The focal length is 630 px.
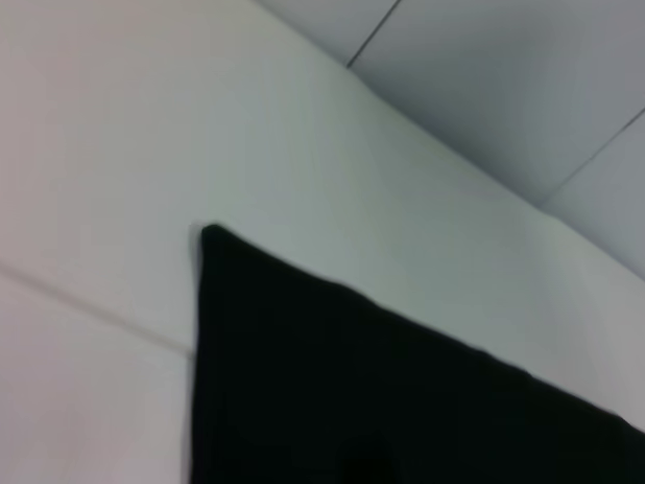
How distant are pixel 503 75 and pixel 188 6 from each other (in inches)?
16.11

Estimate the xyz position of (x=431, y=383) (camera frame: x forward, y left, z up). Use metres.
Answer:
(0.420, -0.072, -0.093)

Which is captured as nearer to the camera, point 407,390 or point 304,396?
point 304,396

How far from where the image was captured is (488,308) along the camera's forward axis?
56.3 centimetres

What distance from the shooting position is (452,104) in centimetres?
83.8

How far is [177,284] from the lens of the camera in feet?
1.099

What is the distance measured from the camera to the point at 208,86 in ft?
1.719

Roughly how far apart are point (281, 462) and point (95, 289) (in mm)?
118

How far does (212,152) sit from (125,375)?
0.215 m

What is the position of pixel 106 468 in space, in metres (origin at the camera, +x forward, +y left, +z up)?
(0.241, 0.081, -0.086)

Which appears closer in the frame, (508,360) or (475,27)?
(508,360)

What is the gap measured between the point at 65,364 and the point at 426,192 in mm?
474

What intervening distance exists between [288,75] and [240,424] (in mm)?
450

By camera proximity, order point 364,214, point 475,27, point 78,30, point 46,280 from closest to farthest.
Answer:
point 46,280 → point 78,30 → point 364,214 → point 475,27

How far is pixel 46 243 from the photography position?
0.299 m

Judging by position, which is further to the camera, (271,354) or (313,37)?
(313,37)

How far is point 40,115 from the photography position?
0.362 metres

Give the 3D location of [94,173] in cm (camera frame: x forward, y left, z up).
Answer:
(35.6, 12.7, 3.8)

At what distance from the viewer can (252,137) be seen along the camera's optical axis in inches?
20.01

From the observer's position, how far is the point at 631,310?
83.1 cm

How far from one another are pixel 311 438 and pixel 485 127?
2.088ft

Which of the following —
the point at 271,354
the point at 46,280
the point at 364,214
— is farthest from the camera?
the point at 364,214

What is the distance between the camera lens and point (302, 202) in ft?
1.588
